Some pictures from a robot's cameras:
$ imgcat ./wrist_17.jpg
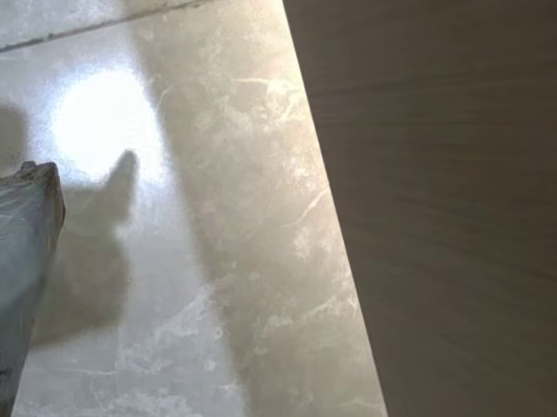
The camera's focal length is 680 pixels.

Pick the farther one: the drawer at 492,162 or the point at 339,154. point at 339,154
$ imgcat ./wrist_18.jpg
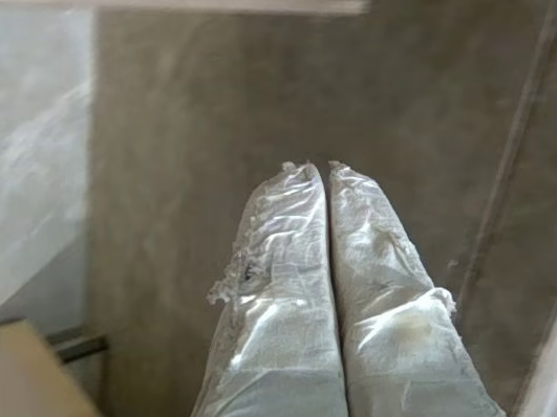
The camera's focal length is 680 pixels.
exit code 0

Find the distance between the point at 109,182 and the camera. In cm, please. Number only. 80.5
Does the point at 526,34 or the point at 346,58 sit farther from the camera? point at 346,58
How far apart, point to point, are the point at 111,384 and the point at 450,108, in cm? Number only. 63.3
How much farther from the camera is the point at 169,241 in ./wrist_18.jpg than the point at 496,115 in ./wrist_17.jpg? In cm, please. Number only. 47.2
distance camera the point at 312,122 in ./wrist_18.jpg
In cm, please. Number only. 52.5
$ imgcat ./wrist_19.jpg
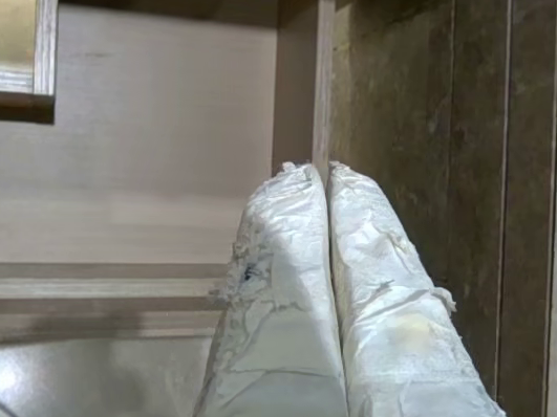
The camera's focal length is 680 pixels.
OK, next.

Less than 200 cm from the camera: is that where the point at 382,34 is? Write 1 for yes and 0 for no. 1
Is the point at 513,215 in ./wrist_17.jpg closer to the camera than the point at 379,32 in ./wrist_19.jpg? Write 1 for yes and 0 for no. 1
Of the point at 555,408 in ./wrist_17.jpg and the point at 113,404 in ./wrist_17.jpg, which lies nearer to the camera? point at 555,408 in ./wrist_17.jpg
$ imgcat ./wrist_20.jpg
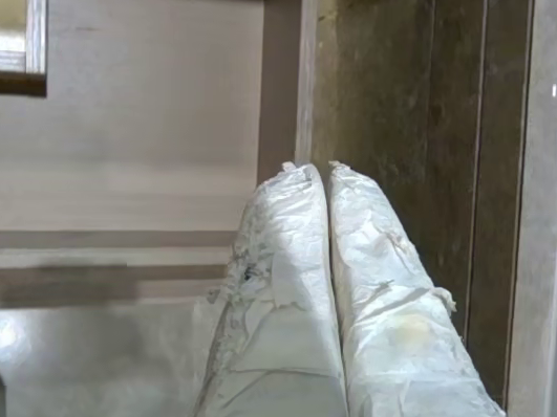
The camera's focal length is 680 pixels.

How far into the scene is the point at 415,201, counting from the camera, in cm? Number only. 71.9
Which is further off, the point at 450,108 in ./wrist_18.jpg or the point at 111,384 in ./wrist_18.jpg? point at 111,384 in ./wrist_18.jpg
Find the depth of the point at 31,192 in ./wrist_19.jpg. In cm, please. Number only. 69.7
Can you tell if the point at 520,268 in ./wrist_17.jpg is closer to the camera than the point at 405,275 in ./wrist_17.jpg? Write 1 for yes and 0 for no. 1
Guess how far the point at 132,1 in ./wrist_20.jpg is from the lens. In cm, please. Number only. 75.2
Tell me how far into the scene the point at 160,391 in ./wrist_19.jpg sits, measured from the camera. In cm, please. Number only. 100.8
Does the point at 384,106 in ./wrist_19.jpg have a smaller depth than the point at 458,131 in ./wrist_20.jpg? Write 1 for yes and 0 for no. 0
